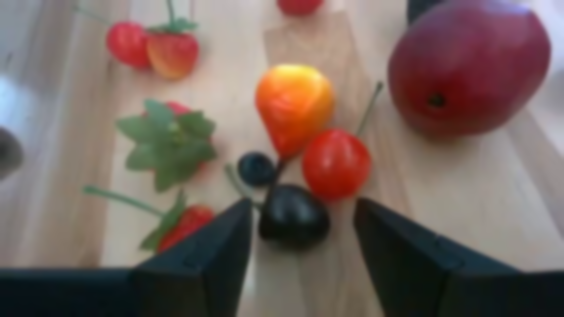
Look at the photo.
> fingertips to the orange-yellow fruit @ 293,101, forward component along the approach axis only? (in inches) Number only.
0.5
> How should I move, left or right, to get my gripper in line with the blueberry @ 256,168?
left
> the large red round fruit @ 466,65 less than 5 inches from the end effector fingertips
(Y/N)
Y
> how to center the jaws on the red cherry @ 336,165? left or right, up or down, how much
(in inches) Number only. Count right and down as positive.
[0.3, -0.8]
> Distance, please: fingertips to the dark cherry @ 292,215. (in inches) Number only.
0.4
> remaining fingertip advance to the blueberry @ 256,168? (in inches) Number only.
0.6
